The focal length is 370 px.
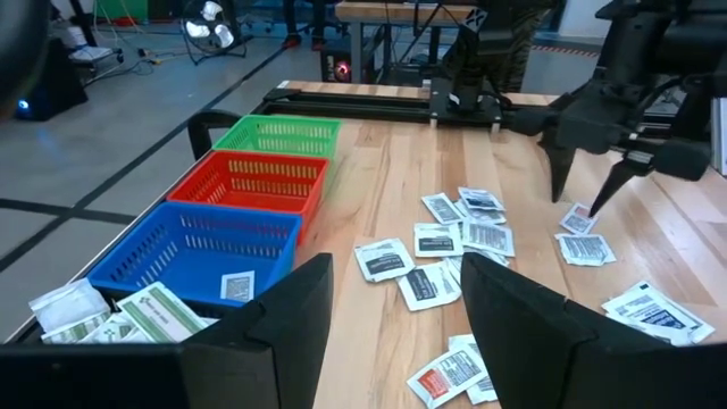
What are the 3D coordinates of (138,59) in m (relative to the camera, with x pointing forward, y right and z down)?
(3.769, -2.356, -1.534)

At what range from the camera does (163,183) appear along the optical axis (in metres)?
2.026

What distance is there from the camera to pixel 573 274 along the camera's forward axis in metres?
0.370

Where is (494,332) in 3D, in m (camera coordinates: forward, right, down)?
(0.085, 0.030, 0.029)

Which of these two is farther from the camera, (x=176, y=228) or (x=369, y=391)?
(x=176, y=228)

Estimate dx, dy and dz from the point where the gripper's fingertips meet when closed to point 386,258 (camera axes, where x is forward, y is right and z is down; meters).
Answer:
(0.278, 0.012, 0.034)

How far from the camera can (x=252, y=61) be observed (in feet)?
12.382

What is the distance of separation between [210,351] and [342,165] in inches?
20.25

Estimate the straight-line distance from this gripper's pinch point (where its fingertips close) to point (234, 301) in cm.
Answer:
20.4

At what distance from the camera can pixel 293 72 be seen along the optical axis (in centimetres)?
348.5

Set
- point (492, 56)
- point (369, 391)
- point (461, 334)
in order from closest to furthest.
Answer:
point (369, 391)
point (461, 334)
point (492, 56)

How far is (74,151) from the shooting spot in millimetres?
2341

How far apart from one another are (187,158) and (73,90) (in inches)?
61.00

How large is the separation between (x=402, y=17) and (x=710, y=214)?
152.6 cm

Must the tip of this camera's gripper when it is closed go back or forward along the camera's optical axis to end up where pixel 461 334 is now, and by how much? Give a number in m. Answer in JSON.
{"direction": "forward", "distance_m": 0.206}

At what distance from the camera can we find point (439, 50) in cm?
319.1

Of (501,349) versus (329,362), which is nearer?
(501,349)

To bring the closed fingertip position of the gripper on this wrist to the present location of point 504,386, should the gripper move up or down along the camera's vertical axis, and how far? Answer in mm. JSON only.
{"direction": "down", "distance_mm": 20}

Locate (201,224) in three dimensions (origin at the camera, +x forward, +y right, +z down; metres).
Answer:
(0.379, -0.170, 0.017)

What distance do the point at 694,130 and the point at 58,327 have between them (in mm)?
844

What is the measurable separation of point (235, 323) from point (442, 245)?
0.354 m

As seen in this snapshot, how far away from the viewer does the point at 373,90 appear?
79.9 centimetres

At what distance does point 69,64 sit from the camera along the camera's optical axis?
2.855 m

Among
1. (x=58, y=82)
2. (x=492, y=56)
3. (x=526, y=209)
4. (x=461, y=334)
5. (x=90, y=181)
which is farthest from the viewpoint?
(x=58, y=82)

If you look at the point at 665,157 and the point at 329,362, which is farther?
the point at 665,157

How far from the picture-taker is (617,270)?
0.373 m

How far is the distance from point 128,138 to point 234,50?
2075 millimetres
